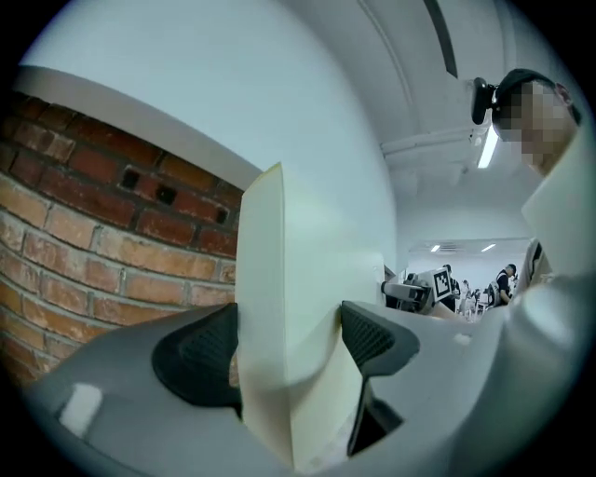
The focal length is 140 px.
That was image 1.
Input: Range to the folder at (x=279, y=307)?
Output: 6.4 cm
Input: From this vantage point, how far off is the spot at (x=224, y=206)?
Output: 28.4 cm
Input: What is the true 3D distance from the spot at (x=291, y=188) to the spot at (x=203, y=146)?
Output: 16.4 cm
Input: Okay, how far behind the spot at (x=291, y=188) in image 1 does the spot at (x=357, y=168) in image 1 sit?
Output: 44.6 cm
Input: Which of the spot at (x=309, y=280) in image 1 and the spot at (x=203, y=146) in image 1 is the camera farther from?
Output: the spot at (x=203, y=146) in image 1
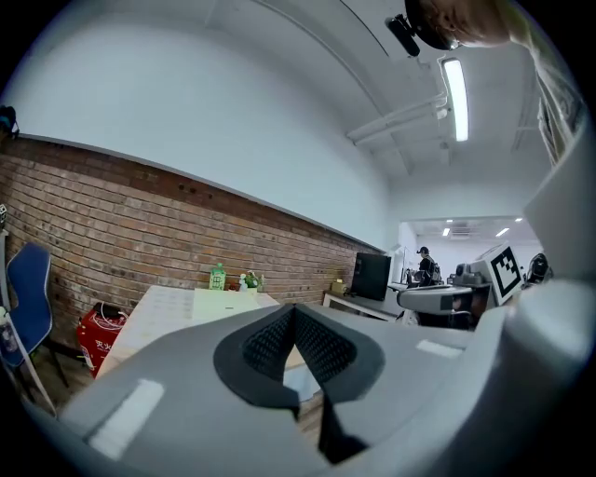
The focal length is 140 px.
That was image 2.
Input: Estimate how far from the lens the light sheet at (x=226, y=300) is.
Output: 64.4 cm
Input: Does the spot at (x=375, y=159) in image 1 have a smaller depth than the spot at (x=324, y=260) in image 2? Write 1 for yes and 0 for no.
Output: 1
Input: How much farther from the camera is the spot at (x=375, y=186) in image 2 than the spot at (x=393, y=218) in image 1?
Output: 46.8 cm
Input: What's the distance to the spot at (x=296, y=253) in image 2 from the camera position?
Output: 126.4 cm
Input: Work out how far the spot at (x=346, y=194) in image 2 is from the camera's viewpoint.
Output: 156.6 cm
